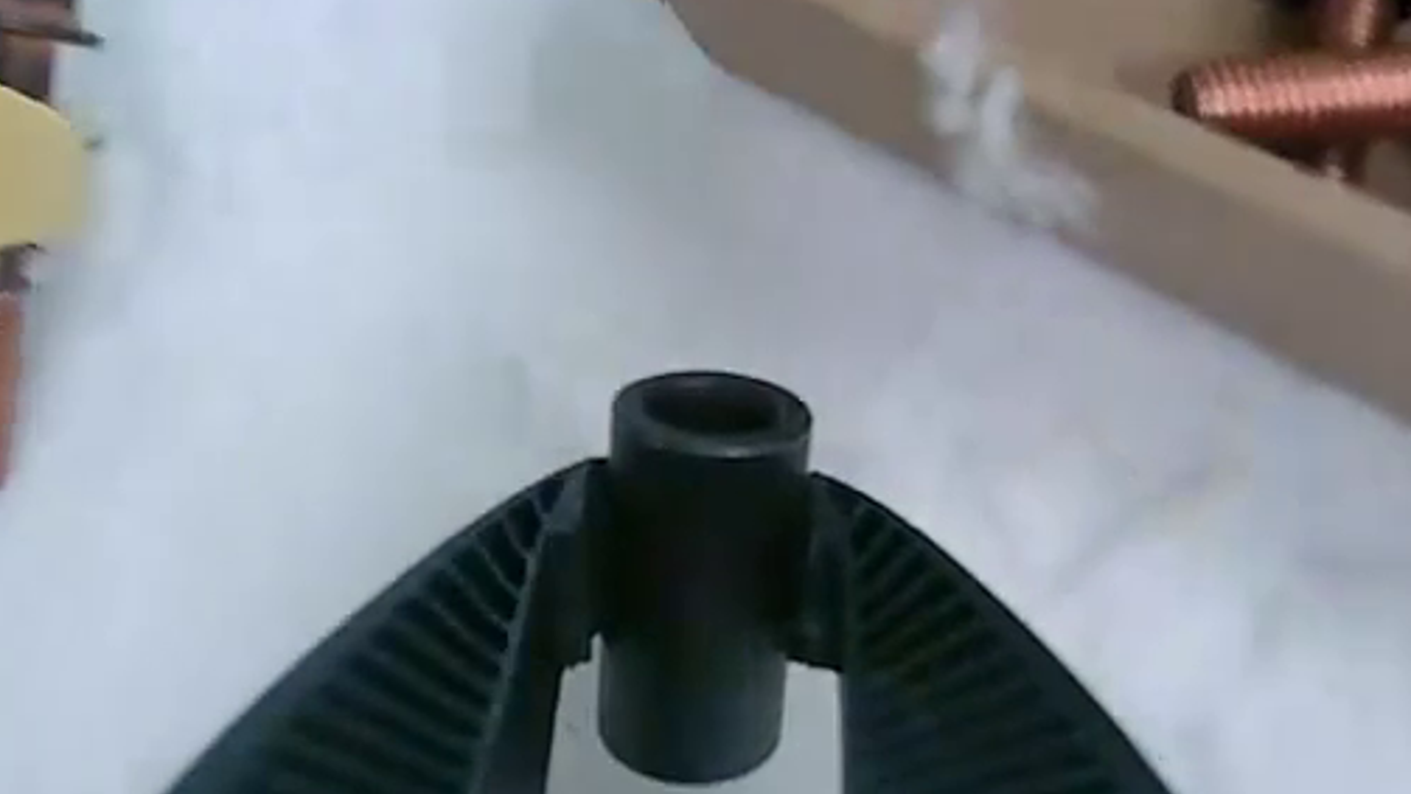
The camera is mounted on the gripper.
For the sleeve, the width is 18 millimeters.
A straight line from the cardboard box at (1159, 239) to the sleeve at (705, 579) would be 62 millimeters long.
The maximum extent of the sleeve is roughly 40 millimeters.
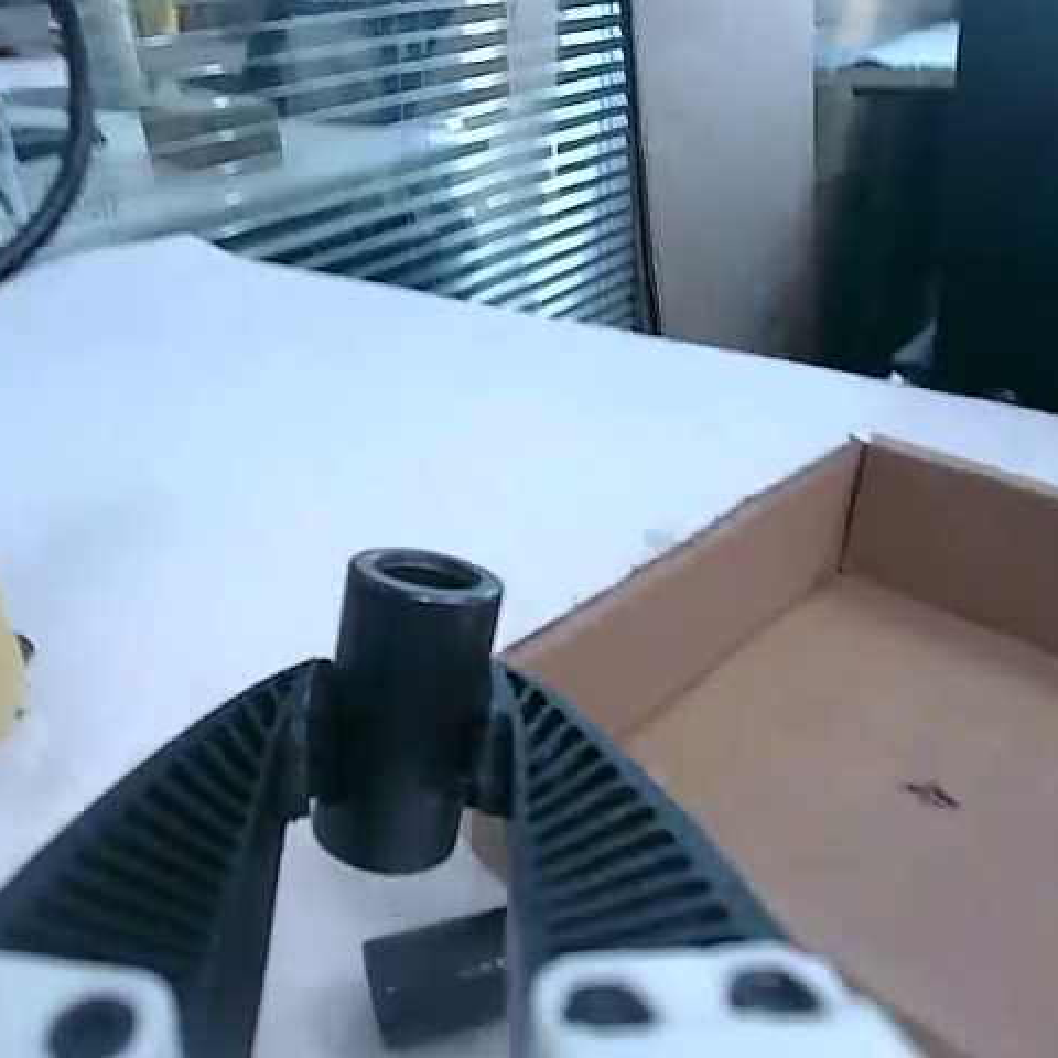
For the dark sleeve, the width is 21 millimeters.
The maximum extent of the dark sleeve is roughly 39 millimeters.
